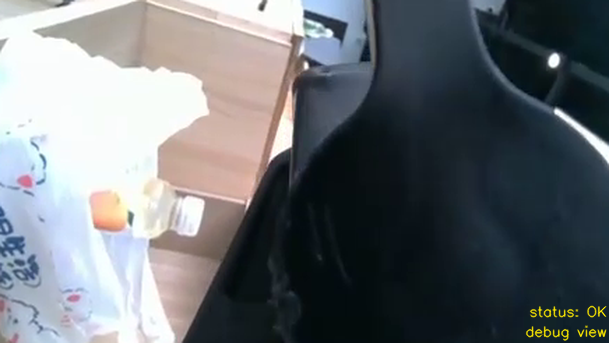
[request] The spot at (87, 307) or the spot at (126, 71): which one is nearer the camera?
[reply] the spot at (126, 71)
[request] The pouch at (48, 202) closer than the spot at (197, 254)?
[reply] yes
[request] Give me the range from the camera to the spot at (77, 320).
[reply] approx. 48.0 cm
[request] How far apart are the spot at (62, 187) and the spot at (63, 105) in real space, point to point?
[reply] approx. 6.3 cm
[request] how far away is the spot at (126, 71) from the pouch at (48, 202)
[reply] approx. 12.4 cm
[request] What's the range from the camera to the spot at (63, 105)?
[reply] approx. 35.0 cm
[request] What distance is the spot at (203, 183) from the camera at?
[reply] approx. 90.5 cm
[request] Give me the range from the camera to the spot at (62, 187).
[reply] approx. 36.2 cm
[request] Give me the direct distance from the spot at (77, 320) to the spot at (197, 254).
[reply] approx. 46.0 cm
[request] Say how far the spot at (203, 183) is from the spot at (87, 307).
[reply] approx. 45.8 cm
